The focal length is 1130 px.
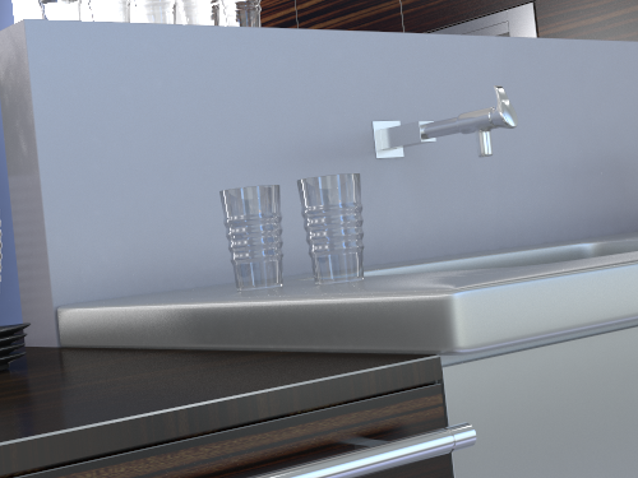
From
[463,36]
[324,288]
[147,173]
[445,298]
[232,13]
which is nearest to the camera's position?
[445,298]

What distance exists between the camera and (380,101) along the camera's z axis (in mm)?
1913

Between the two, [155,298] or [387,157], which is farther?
[387,157]

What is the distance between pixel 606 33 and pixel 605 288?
389 cm

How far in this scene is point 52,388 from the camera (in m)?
0.99

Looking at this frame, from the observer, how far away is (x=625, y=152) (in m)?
2.34

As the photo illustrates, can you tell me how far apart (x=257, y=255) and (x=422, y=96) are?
78 cm

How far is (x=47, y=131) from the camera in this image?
1.51 meters

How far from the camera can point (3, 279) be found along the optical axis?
818cm

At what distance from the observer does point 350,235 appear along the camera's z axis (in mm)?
1240

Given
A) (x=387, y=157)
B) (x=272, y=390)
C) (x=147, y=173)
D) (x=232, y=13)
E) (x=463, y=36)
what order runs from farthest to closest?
(x=463, y=36), (x=387, y=157), (x=232, y=13), (x=147, y=173), (x=272, y=390)

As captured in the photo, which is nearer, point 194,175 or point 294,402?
point 294,402

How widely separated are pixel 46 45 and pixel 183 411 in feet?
2.84

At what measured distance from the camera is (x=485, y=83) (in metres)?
2.08

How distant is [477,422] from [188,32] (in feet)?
2.92

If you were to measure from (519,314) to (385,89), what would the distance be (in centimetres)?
99

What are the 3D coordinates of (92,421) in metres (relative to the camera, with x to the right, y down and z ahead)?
(-0.15, 0.12, 0.76)

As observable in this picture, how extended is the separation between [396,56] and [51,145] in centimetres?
68

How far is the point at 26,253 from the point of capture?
1.55 m

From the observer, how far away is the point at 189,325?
1.25 metres

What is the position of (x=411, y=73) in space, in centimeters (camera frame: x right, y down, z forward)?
(16, -29, 196)

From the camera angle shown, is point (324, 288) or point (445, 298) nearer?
point (445, 298)

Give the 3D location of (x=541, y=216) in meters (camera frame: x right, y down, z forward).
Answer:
(0.42, -0.04, 2.16)
